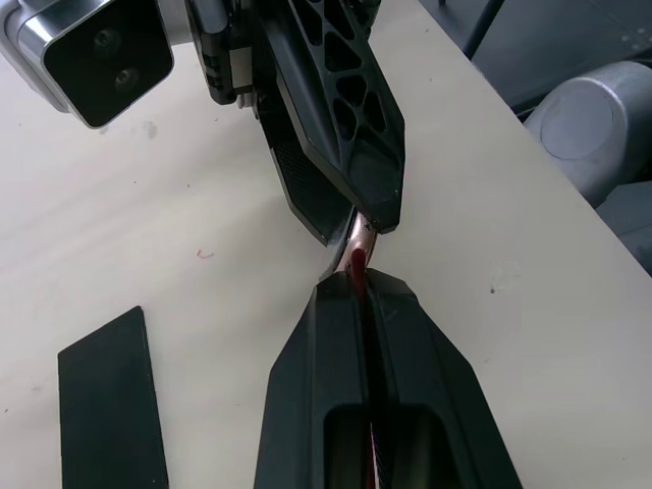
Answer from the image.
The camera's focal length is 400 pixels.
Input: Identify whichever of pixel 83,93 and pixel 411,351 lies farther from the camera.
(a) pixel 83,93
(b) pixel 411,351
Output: (a)
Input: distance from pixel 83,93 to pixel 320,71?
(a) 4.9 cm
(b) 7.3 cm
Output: (b)
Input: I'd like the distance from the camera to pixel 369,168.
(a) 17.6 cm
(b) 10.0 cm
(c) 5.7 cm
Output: (b)
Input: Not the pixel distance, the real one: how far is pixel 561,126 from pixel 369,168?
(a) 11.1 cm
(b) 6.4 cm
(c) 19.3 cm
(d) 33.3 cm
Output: (d)
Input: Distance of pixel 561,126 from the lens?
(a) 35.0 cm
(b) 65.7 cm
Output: (a)
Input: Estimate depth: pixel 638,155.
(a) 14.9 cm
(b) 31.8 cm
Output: (b)
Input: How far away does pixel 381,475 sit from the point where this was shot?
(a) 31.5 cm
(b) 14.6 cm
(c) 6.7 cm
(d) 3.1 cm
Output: (c)
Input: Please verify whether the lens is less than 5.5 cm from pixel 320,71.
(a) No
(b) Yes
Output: (a)
